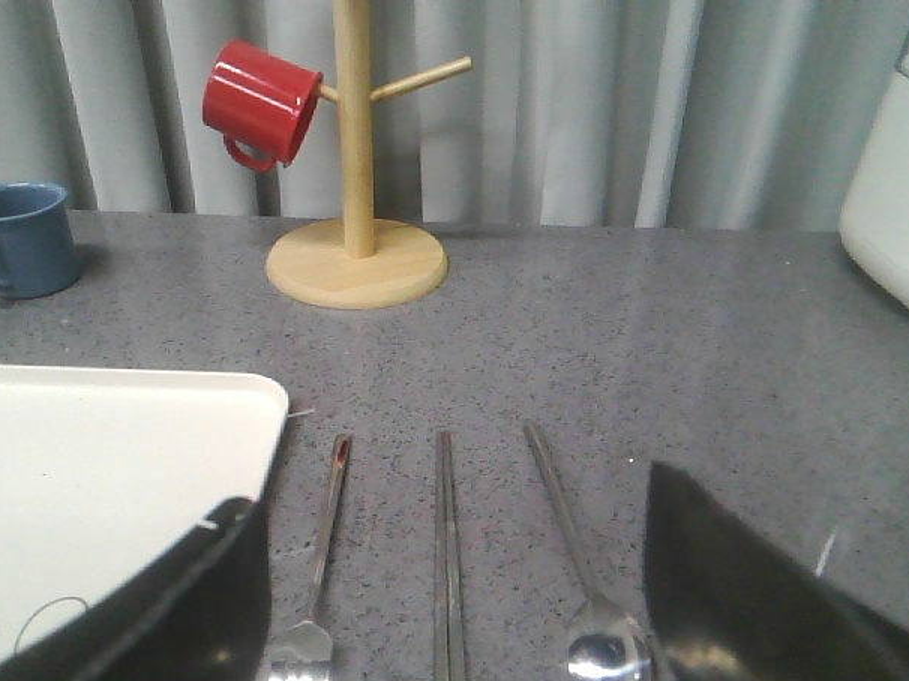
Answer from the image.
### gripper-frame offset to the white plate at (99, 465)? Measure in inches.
Left 7.6 inches, then down 5.2 inches, then forward 10.0 inches

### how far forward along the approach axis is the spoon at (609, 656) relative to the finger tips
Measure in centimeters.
15.3 centimeters

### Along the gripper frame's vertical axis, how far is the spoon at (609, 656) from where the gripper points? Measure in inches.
Down 6.5 inches

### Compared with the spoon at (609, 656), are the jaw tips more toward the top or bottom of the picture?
Top

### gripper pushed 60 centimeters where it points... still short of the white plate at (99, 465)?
Nope

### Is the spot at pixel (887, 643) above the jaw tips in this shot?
Nope

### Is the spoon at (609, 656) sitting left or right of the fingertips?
Right

